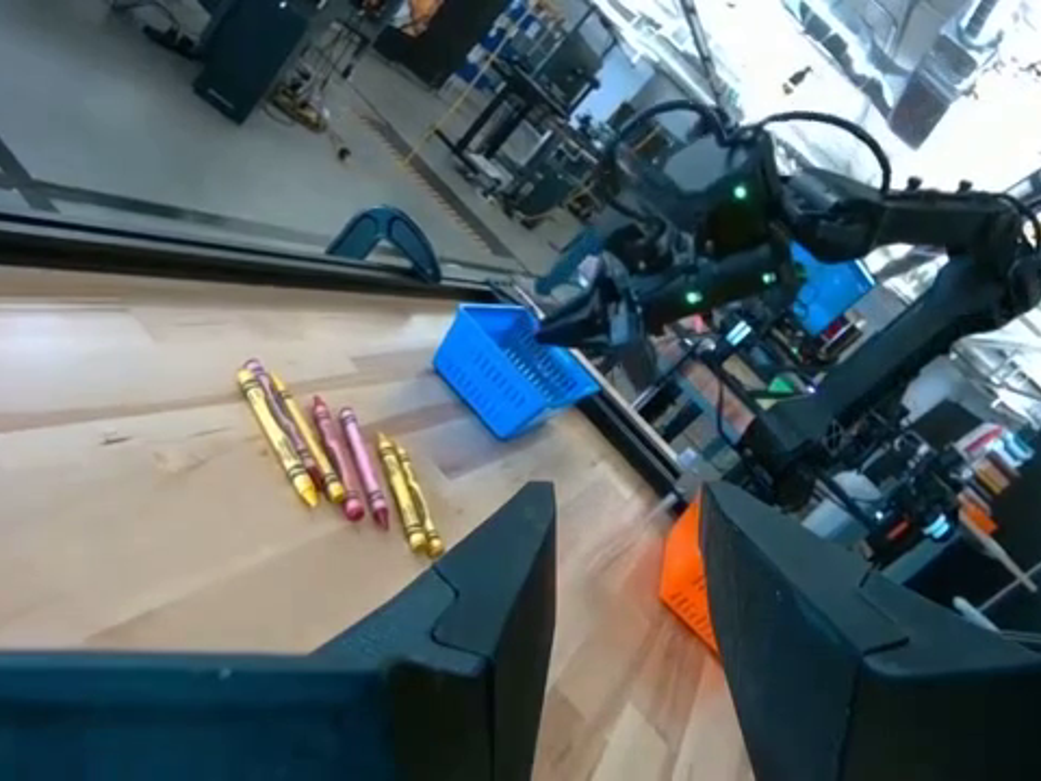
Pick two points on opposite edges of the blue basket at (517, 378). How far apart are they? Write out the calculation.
Actual size ≈ 10.7 cm
Edge pixels: (458, 312), (550, 413)
Apparent size = √((550 − 458)² + (413 − 312)²) = 137 px
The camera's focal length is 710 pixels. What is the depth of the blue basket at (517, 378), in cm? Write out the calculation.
Depth = focal length × actual size ÷ apparent size = 710 × 10.7 ÷ 137 = 55.5 cm
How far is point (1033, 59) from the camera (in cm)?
322.6
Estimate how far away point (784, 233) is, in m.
0.530
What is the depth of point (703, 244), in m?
0.525
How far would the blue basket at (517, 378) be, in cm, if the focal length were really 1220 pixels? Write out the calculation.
Depth = focal length × actual size ÷ apparent size = 1220 × 10.7 ÷ 137 = 95.3 cm
